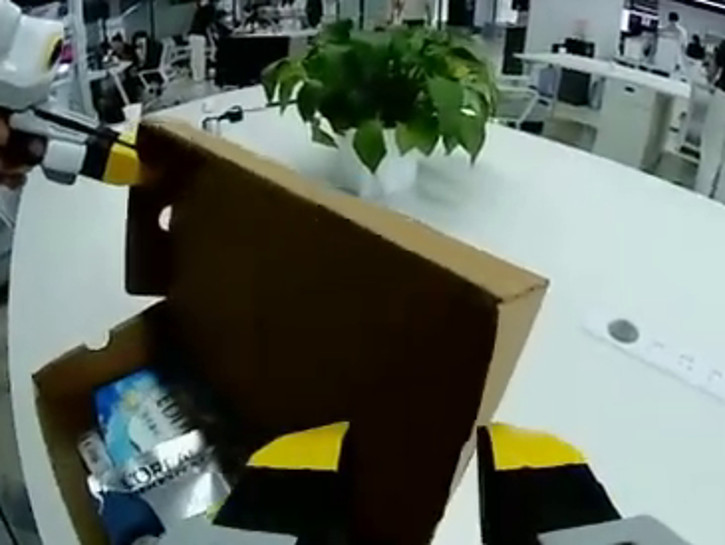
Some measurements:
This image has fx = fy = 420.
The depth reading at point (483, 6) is 193.7 inches.
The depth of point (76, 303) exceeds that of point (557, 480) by 16.2 inches.
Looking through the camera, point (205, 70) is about 178.7 inches away.
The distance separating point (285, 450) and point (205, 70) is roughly 215.6 inches.
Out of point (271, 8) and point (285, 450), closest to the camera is point (285, 450).
